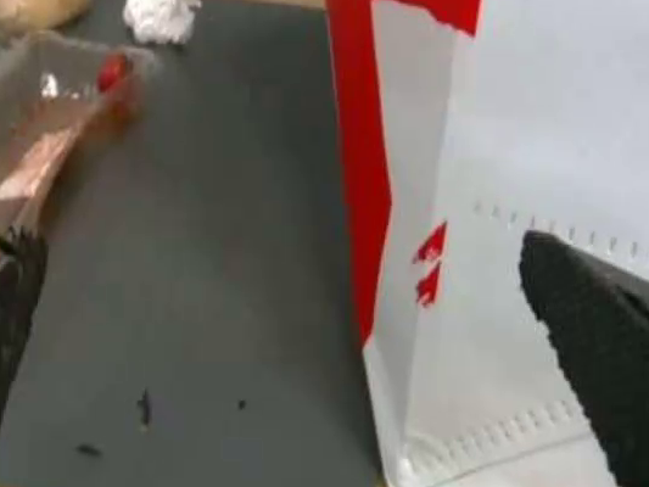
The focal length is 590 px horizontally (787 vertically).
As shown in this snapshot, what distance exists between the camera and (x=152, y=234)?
0.318 m

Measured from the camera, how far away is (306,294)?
0.973 ft

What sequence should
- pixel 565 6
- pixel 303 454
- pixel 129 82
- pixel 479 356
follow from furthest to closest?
pixel 129 82 → pixel 303 454 → pixel 479 356 → pixel 565 6

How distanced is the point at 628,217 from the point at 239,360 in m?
0.161

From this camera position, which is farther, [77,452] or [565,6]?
[77,452]

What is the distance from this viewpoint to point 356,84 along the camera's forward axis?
0.686ft

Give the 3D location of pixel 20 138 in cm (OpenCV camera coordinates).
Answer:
(-19.9, -5.2, 36.4)

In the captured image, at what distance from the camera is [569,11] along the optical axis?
0.500 feet

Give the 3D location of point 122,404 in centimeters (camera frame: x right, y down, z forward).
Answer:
(-8.8, 5.3, 24.6)

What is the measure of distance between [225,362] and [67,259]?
10.4 cm

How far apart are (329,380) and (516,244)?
110mm

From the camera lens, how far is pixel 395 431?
223 mm

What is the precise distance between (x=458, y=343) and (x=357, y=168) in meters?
0.061

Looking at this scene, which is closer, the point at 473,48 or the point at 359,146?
the point at 473,48

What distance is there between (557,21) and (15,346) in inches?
5.35

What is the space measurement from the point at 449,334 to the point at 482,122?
0.176 ft

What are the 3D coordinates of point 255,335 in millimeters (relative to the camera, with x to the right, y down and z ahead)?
(-34, 33, 277)

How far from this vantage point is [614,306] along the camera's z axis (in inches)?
4.12

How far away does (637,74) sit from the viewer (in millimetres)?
154

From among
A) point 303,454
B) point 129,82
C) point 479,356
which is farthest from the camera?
point 129,82

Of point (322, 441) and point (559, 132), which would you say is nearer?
point (559, 132)

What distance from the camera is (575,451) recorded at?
0.645 ft

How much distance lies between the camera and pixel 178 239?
0.318 meters
